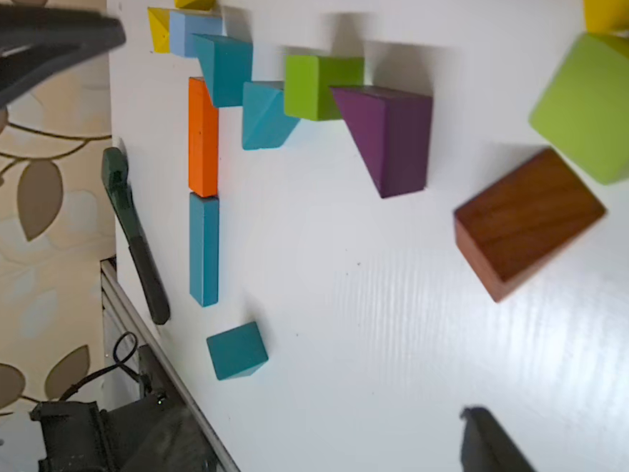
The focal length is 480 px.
> Estimate the camera's range to the surface at column 226, row 459.
44.8 cm
> What is the depth value of the surface at column 382, row 265?
24.7 cm
> The surface at column 281, row 182 closer than 56 cm to the lens? Write 1 for yes and 0 for no.
1
> What's the depth to the surface at column 312, row 349?
31.1 cm
> Tell me the distance from the viewpoint to the surface at column 372, row 47.
22.4 cm
> For the surface at column 113, row 30 and the surface at column 241, row 434, whose distance to the camera is larger?
The surface at column 241, row 434
> Distance between the surface at column 226, row 459 and the surface at column 281, row 182 please
26.1 cm
